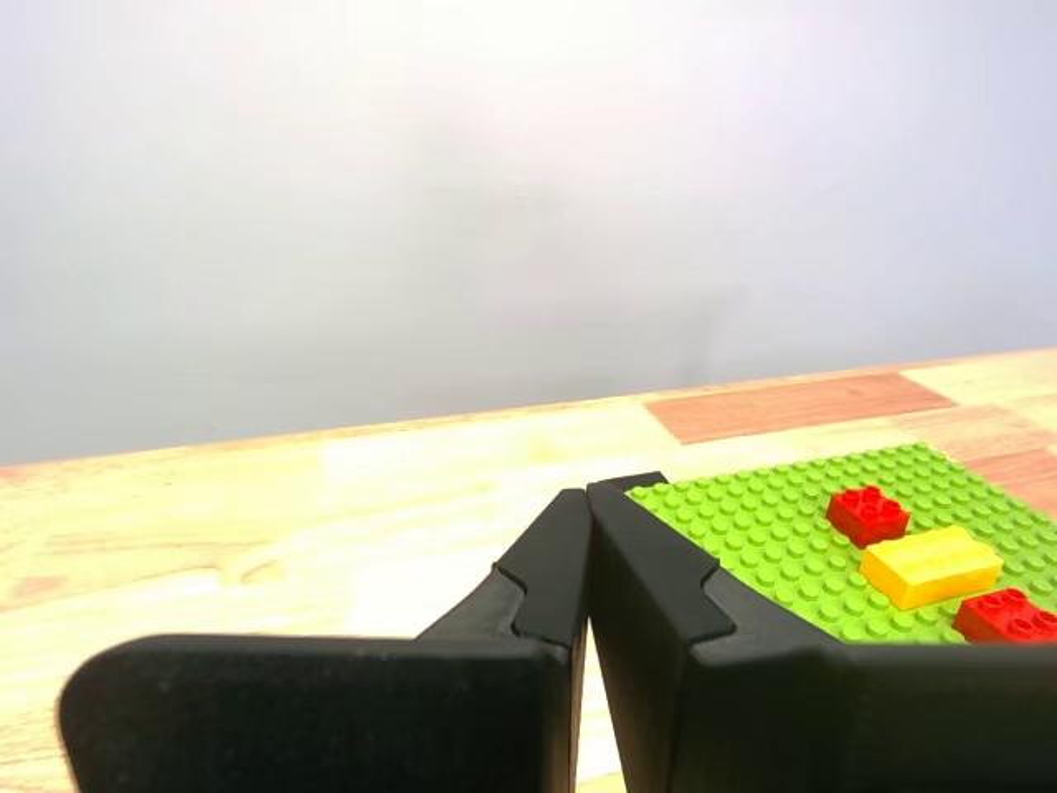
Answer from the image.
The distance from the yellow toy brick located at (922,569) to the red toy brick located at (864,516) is 5.0 cm.
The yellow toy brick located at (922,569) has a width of 3.8 cm.
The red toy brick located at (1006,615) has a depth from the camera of 31.1 cm.
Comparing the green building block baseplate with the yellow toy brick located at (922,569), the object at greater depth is the green building block baseplate.
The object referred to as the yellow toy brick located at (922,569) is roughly 6.9 cm long.
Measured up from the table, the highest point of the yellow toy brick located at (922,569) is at 2.3 cm.
